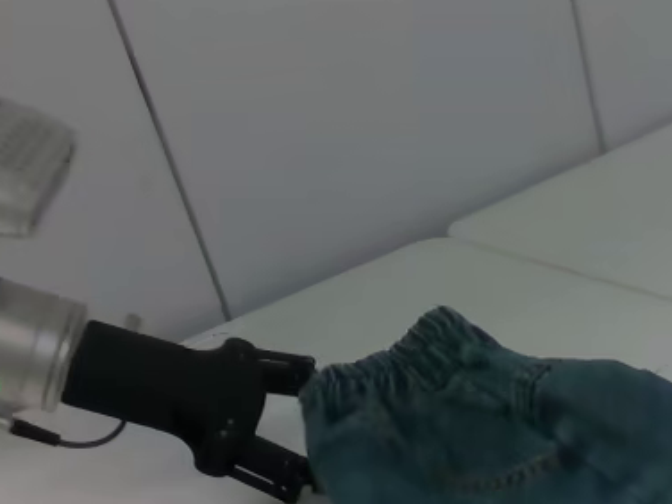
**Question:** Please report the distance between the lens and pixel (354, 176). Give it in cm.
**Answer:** Estimated at 90.5 centimeters.

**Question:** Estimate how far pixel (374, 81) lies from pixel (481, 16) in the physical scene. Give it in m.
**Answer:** approx 0.106 meters

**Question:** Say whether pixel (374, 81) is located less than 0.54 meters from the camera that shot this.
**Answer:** No

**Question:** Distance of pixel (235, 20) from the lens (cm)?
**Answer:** It's roughly 82.2 centimeters from the lens.

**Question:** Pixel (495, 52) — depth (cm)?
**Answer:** Estimated at 92.1 centimeters.

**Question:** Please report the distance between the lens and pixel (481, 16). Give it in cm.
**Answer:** About 90.0 centimeters.

